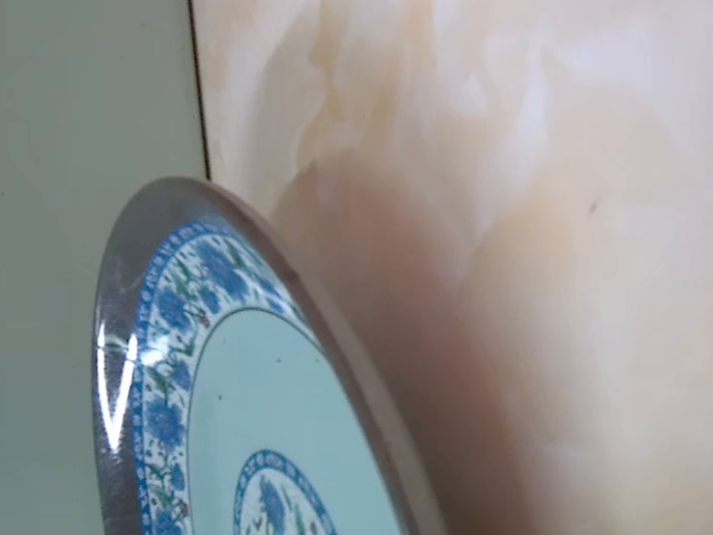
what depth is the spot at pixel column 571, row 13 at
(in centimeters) 7 cm
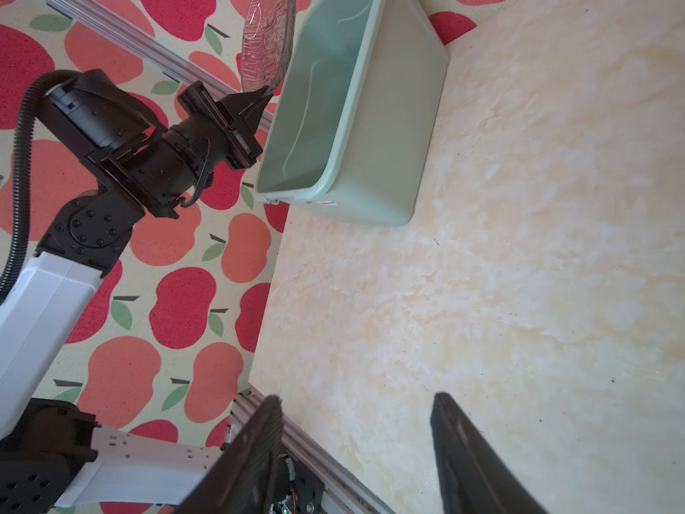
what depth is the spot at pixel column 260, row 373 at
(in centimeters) 74 cm
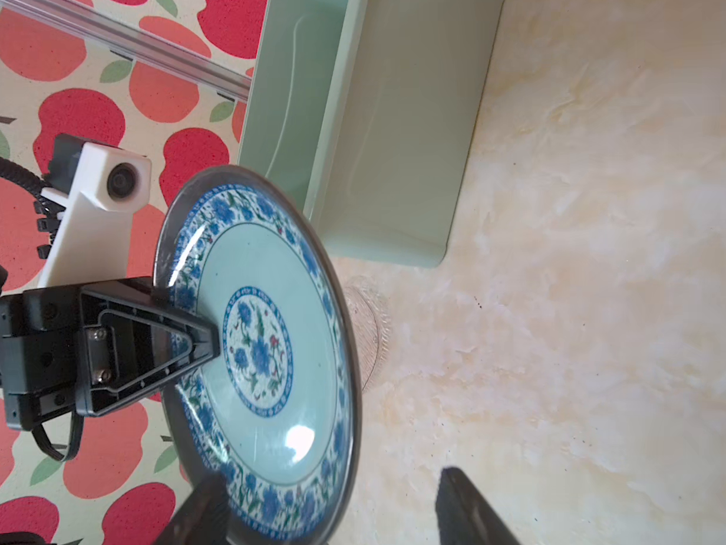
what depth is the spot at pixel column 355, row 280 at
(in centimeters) 59 cm
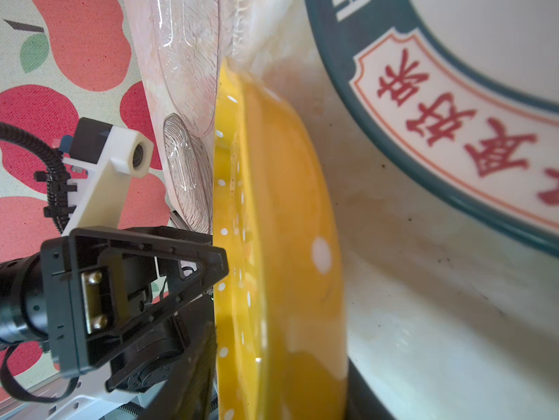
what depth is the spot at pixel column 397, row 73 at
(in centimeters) 7 cm
